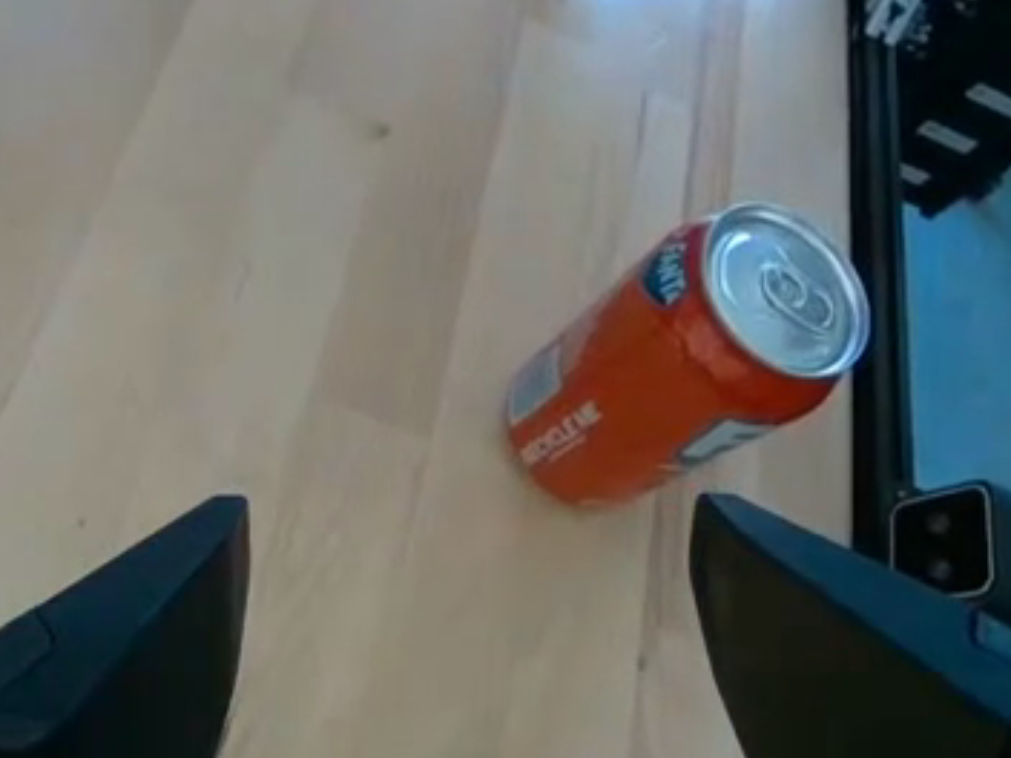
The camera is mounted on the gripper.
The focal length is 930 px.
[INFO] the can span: 12.4 cm
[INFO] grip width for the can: 6.0 cm
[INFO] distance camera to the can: 25.1 cm
